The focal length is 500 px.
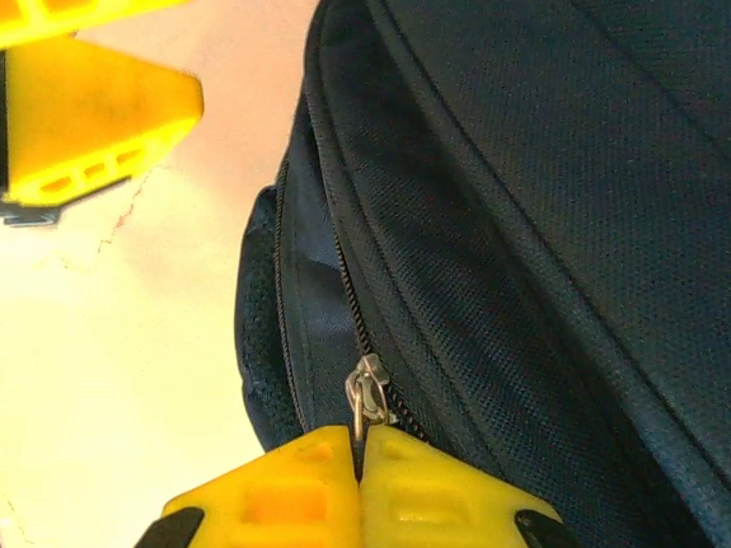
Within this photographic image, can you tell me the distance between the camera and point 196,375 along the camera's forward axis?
265 mm

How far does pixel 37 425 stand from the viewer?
1.039 feet

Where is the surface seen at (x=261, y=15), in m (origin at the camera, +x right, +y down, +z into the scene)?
(-0.065, -0.162, 0.310)

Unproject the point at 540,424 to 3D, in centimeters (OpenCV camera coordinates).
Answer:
(2.8, 2.4, 8.2)

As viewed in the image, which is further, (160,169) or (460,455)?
(160,169)

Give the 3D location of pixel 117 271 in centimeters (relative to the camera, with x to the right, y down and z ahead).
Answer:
(-15.9, -0.2, 31.5)

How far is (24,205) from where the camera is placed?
0.15m

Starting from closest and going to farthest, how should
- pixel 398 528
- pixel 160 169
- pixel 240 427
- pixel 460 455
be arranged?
pixel 398 528 < pixel 460 455 < pixel 240 427 < pixel 160 169

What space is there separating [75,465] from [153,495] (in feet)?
0.23

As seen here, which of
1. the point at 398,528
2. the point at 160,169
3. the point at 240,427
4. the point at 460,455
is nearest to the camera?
the point at 398,528

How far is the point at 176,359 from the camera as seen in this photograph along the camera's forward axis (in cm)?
27.4

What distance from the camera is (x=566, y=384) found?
0.08 m

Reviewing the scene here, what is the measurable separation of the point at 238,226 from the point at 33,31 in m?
0.18

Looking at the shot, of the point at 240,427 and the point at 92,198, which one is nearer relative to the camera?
the point at 240,427

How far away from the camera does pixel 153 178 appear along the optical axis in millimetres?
321

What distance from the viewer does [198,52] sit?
13.02 inches

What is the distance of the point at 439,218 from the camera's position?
0.336 ft

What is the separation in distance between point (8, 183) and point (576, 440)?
0.16 meters

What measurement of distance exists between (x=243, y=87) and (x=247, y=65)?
1.5cm

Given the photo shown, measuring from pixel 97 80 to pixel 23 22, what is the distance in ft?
0.21

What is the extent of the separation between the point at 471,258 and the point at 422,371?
24 mm

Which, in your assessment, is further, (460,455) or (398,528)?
(460,455)

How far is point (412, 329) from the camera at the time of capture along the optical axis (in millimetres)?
93
